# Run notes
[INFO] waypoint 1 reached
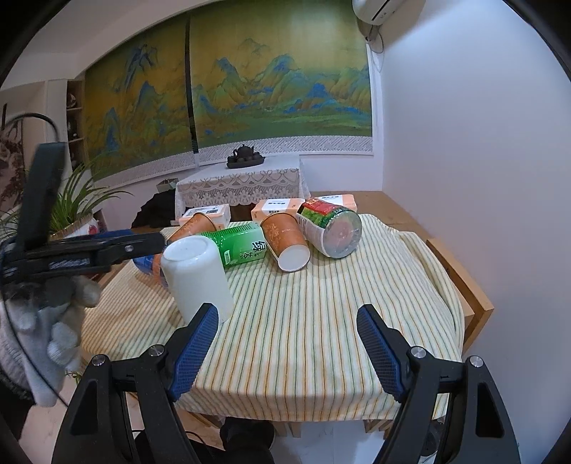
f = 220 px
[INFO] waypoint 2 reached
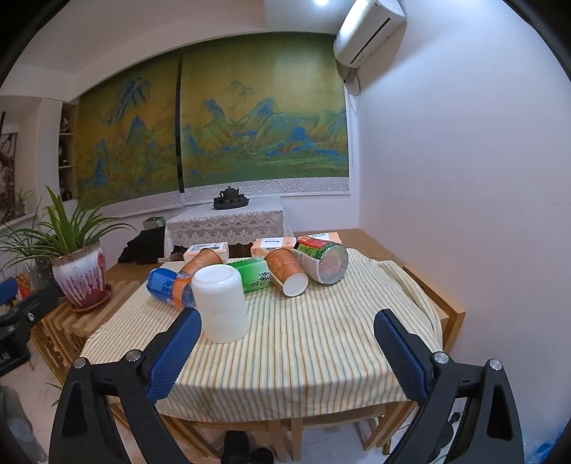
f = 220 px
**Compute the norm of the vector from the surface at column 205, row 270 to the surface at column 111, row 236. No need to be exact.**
233 cm.

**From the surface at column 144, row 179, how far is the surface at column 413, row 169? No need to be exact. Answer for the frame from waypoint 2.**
213 cm.

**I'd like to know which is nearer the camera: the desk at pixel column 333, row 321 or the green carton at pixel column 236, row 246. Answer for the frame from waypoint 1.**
The desk.

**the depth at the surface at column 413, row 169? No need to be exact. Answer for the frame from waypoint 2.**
99 cm.

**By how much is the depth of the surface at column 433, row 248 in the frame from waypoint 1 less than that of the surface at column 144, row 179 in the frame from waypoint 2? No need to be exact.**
126 cm.

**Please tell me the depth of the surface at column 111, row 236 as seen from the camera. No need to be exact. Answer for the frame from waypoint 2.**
181 cm.

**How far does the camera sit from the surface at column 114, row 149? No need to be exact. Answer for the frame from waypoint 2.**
152 cm.

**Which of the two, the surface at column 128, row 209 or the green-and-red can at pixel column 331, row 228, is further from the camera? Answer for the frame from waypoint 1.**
The surface at column 128, row 209.

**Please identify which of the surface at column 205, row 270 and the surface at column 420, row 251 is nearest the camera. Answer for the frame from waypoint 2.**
The surface at column 205, row 270.

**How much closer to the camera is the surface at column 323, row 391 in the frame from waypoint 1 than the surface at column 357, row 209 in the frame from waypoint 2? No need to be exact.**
176 cm.

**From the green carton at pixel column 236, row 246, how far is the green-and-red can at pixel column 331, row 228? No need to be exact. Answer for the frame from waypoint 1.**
15 cm.

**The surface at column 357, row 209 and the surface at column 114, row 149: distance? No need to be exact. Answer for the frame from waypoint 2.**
248 cm.

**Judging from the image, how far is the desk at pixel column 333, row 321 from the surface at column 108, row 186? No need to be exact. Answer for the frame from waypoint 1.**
264 cm.

